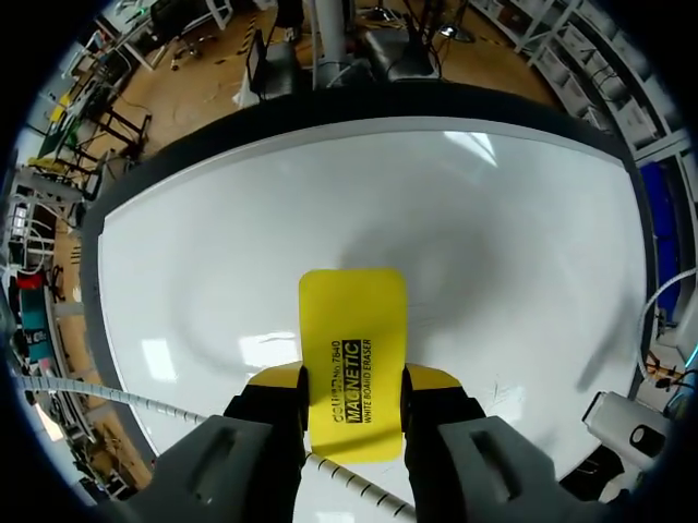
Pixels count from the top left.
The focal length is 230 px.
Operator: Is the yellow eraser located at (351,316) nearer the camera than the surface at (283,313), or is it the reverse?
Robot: yellow eraser located at (351,316)
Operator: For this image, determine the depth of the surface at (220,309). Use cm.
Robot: 15.8
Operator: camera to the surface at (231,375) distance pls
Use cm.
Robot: 15.7
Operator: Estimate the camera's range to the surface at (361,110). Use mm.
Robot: 164
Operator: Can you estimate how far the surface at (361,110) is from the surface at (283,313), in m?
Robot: 0.177
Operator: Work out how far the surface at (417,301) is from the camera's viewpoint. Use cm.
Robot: 15.6
